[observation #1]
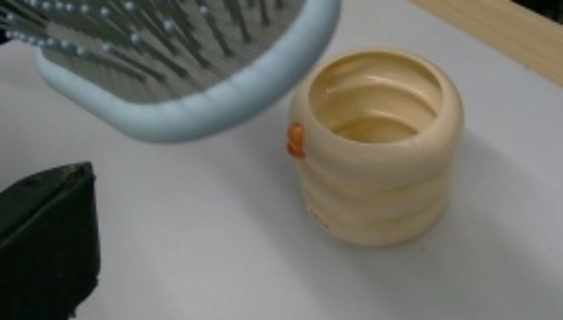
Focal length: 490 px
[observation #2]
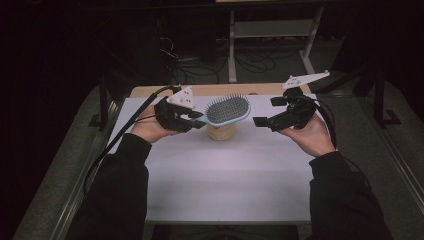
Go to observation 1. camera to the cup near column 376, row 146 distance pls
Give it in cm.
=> 25.7 cm
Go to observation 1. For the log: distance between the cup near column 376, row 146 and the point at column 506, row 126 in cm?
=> 17.7 cm
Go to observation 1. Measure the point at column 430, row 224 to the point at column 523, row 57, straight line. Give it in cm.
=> 23.2 cm
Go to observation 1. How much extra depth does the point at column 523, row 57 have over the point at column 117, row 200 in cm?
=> 6.9 cm
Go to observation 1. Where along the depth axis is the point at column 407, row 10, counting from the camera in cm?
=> 48.6 cm
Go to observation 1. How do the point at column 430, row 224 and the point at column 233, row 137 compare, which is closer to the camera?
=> the point at column 430, row 224
